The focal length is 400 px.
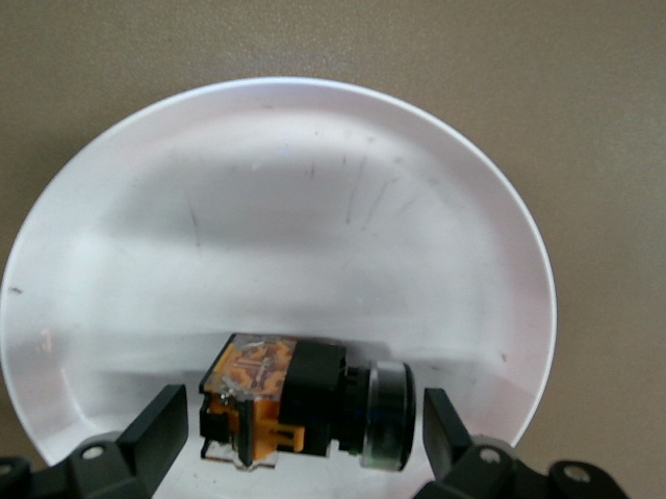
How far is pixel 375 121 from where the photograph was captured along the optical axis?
4.82 inches

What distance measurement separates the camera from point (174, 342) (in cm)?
14.7

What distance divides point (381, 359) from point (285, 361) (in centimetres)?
4.1

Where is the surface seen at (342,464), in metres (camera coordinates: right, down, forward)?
(0.003, 0.089, 0.168)

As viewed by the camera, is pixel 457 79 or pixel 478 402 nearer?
pixel 457 79

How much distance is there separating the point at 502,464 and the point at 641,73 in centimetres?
13.4

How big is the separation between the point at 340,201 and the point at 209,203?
4.4 centimetres

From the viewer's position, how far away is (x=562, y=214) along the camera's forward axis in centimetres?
14.8

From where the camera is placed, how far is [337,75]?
0.128 meters

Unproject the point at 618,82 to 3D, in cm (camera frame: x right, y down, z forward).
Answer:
(9.6, -5.7, 13.6)

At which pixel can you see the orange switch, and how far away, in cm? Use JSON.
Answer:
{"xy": [302, 400], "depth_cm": 12.3}

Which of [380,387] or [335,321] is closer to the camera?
[380,387]

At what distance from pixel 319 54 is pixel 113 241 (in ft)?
0.297

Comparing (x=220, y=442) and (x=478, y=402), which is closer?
(x=220, y=442)

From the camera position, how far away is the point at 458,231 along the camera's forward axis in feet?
0.461

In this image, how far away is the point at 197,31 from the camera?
0.396 ft

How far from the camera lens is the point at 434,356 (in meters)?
0.159

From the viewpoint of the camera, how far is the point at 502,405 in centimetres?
15.7
